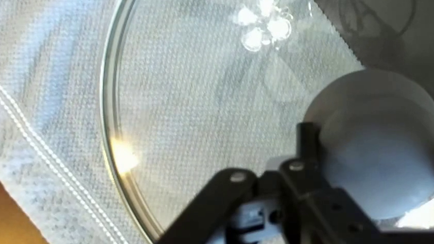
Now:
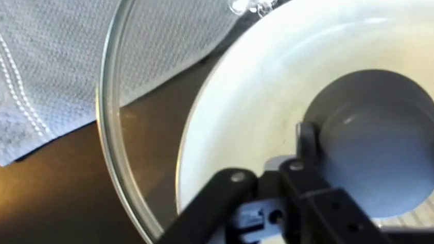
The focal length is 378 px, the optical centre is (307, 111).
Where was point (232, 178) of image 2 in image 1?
on the gripper
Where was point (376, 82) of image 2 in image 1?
moved
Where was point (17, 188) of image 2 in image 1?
out of view
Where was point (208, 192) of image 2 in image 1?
on the gripper
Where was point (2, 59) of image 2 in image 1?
out of view
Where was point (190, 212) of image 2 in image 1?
on the gripper
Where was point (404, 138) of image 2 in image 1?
moved
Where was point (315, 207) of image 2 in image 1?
on the gripper
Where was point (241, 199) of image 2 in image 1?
on the gripper
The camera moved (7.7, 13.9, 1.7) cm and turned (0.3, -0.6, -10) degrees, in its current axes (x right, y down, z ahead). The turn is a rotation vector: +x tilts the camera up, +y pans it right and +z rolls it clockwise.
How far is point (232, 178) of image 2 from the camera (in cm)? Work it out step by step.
Match in image 1: it moves with the camera, so can't triangulate
Estimated depth: about 11.5 cm
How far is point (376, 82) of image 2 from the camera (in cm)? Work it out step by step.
Match in image 1: it moved, so can't triangulate
Estimated depth: about 16.1 cm
